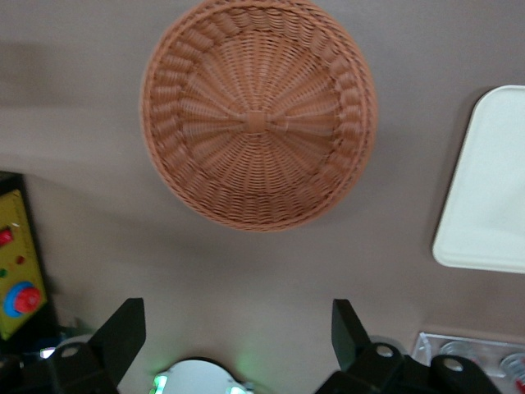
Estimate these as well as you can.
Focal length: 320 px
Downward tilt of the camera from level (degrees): 66
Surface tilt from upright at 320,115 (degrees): 87
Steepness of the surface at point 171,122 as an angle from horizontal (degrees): 56
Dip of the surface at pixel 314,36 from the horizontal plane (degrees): 64
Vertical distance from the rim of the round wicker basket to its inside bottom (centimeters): 5
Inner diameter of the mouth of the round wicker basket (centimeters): 27
